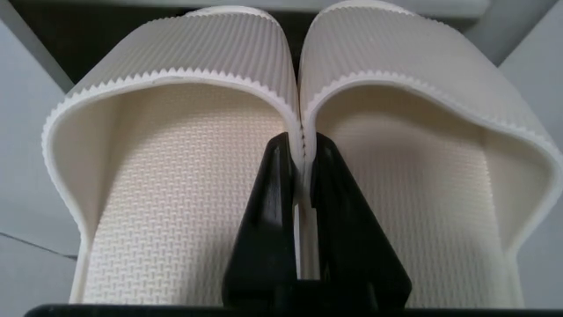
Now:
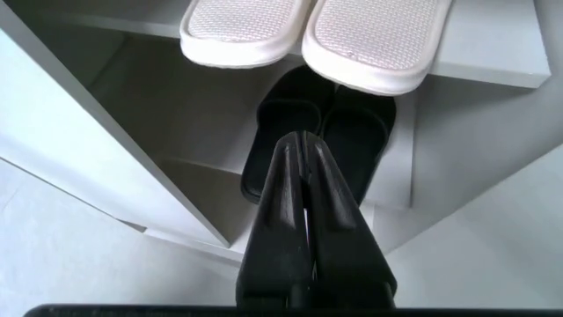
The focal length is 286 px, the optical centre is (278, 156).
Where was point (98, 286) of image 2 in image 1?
out of view
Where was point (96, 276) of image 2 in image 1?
out of view
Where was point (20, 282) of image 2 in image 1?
out of view
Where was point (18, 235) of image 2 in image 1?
out of view
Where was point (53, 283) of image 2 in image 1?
out of view
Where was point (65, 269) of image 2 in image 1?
out of view
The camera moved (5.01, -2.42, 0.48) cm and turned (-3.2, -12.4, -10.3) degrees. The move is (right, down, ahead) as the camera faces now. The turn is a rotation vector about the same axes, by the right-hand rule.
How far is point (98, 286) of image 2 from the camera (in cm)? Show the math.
In image 1: out of view, so can't triangulate
Depth by eye ≈ 67.4 cm
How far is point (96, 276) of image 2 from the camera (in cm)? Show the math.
In image 1: out of view, so can't triangulate
Depth by eye ≈ 68.8 cm
